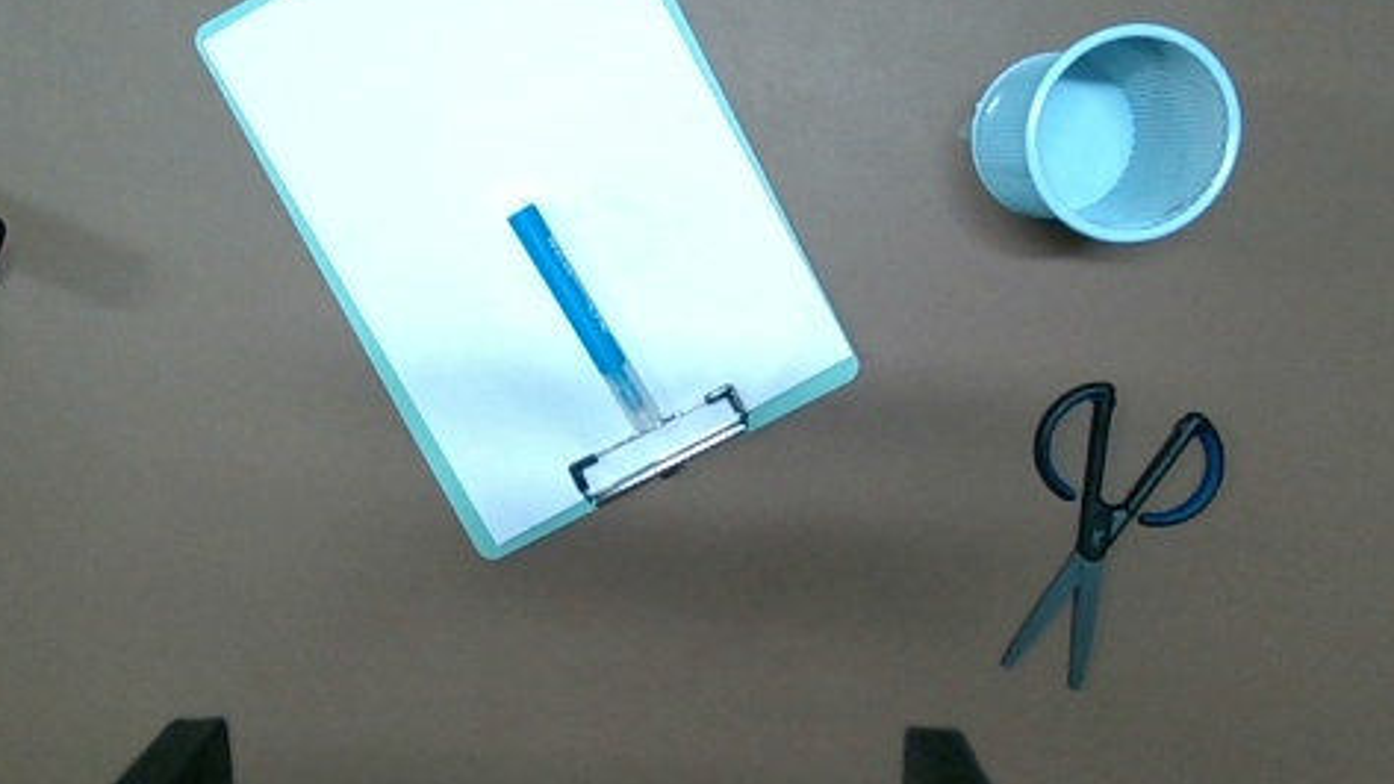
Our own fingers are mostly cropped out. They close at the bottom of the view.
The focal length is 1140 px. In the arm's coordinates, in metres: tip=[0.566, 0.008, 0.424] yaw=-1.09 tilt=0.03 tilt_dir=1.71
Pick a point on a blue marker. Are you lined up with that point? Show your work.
Blue marker: at (531, 225)
Where the gripper would land: (645, 369)
Gap right in the image ≈ -0.055 m
Gap up in the image ≈ 0.075 m
Image right, in the arm's axes = (cos(yaw), sin(yaw)) = (cos(-1.09), sin(-1.09)) = (0.462, -0.887)
Image up, in the arm's axes = (-sin(yaw), cos(yaw)) = (0.887, 0.462)
Move = gap right · image right + gap up · image up = -0.055 · (0.462, -0.887) + 0.075 · (0.887, 0.462) = (0.041, 0.083) m
Goal = tip + move = (0.566, 0.008) + (0.041, 0.083) = (0.607, 0.091) m
Length of the move = √(0.041² + 0.083²) = 0.093 m
Lined up (within 0.02 m)? 0.093 ≥ 0.02, so no
